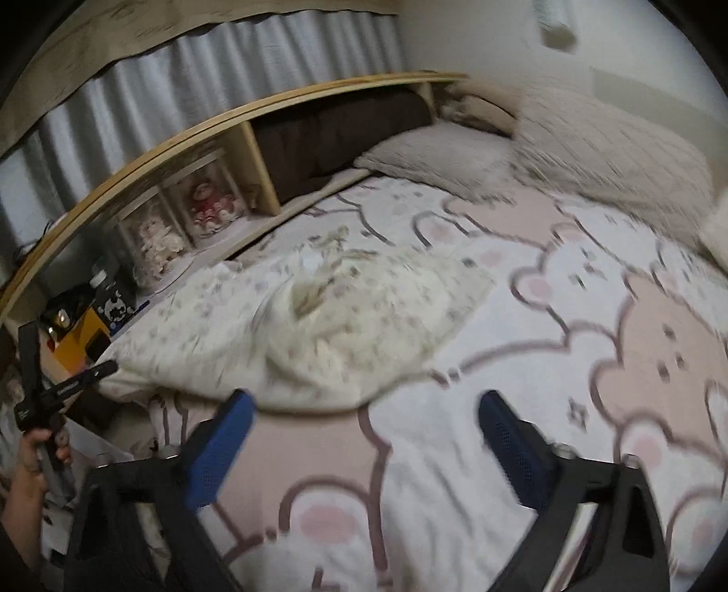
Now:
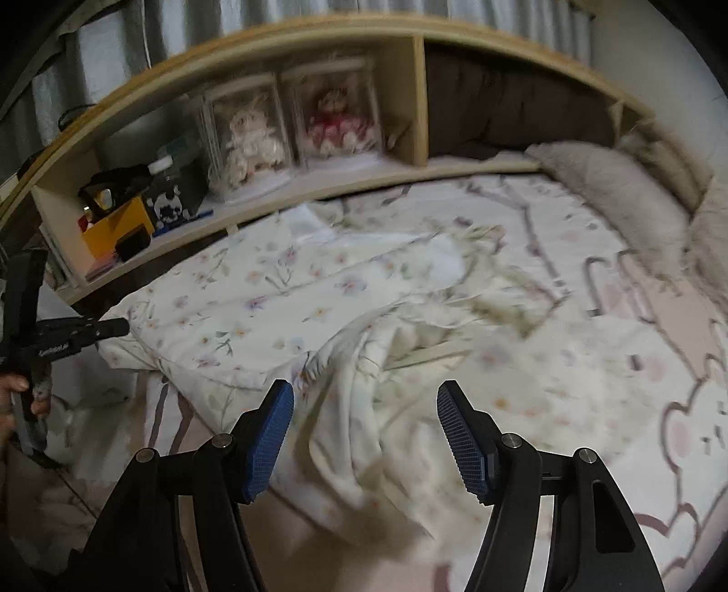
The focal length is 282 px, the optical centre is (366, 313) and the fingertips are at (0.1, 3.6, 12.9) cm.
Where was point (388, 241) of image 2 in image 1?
[273, 261]
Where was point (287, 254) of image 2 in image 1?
[216, 288]
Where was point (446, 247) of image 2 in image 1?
[308, 250]
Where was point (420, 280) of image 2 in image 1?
[298, 271]
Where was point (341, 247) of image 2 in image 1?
[246, 275]
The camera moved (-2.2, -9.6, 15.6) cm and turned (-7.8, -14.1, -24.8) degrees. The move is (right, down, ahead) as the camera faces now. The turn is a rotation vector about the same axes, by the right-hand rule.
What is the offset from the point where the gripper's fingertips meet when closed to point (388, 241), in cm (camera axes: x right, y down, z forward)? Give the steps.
In image 1: (273, 261)
Lens distortion: too large to triangulate
Depth ≈ 28.9 cm
Right of the camera ≈ 2.3 cm
Down from the camera ≈ -7.6 cm
Offset = (right, down, depth) − fingertips = (2.3, -7.6, 28.9) − (0.1, 3.6, 12.9) = (2.2, -11.2, 16.0) cm
Is that point where the fingertips would close? no
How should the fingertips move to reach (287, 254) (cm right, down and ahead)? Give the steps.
In image 1: (216, 288)
Lens distortion: too large to triangulate
Depth ≈ 28.0 cm
Right of the camera ≈ -8.2 cm
Down from the camera ≈ -6.2 cm
Offset = (right, down, depth) − fingertips = (-8.2, -6.2, 28.0) − (0.1, 3.6, 12.9) = (-8.3, -9.8, 15.1) cm
Is that point where the fingertips would close? no
